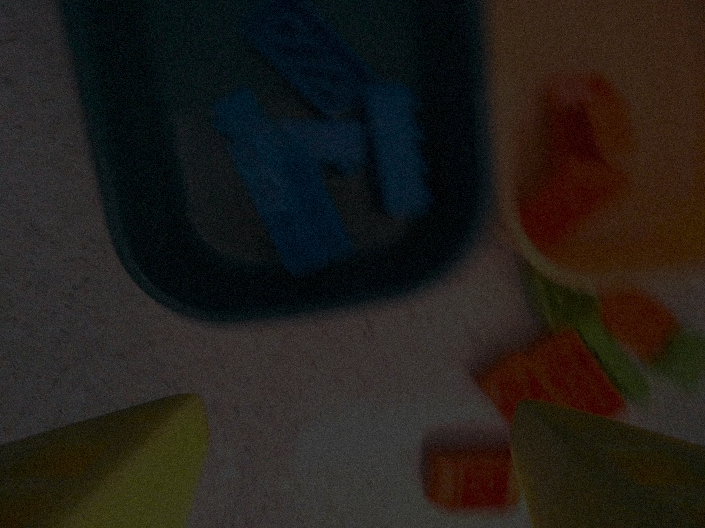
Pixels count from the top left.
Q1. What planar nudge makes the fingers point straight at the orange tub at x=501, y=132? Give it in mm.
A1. 61 millimetres to the right; 40 millimetres up

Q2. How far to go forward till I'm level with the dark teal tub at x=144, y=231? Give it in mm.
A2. 107 millimetres

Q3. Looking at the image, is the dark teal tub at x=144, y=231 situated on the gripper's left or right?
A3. Left

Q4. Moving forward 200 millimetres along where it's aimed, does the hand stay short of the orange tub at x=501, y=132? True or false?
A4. False

